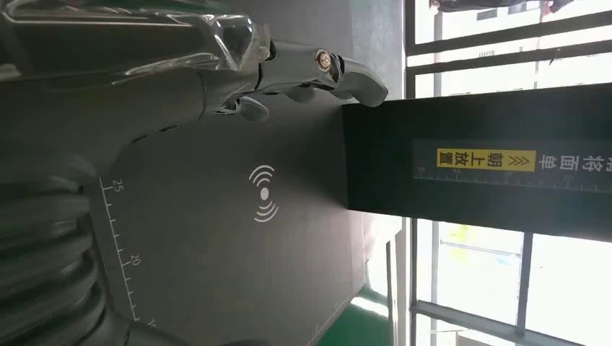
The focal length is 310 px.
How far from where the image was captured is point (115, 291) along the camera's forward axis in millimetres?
180

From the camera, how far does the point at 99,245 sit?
173 millimetres
